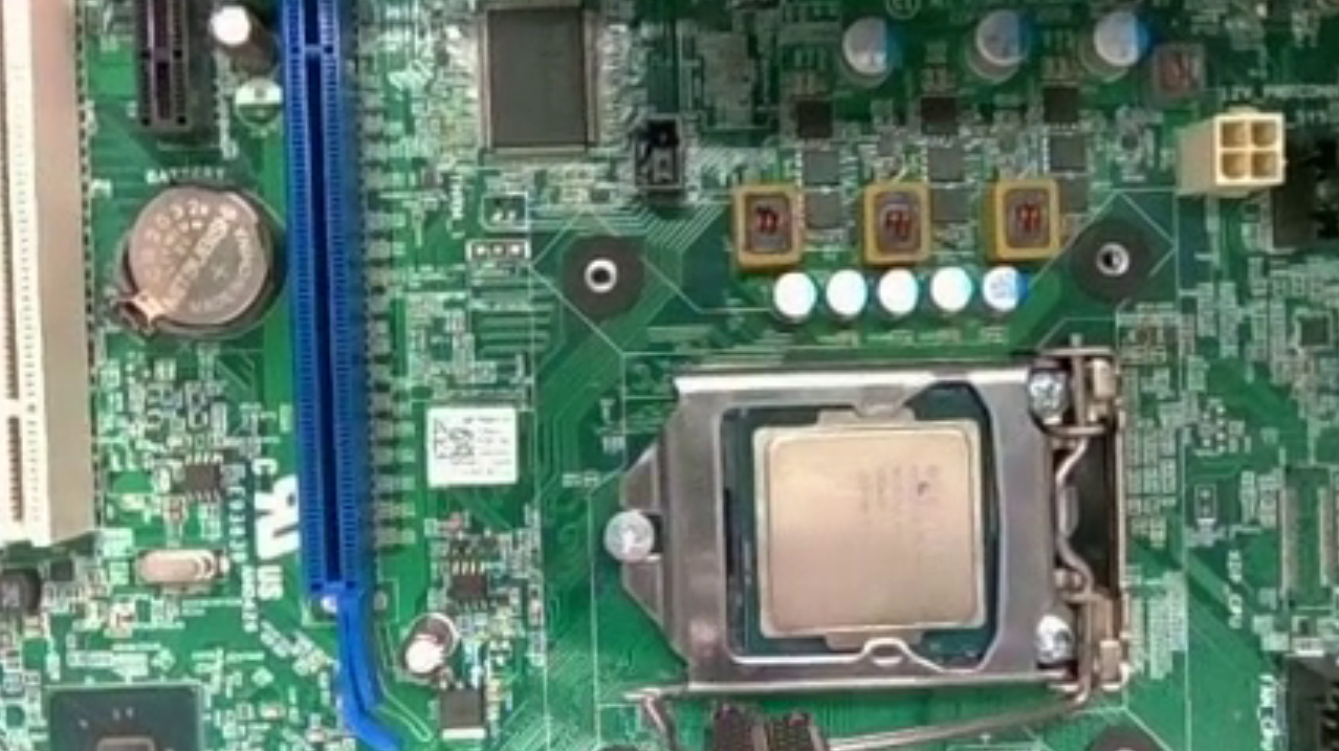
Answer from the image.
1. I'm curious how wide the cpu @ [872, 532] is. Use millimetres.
32 mm
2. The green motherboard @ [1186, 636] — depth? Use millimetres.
185 mm
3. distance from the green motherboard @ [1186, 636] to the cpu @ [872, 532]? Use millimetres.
51 mm
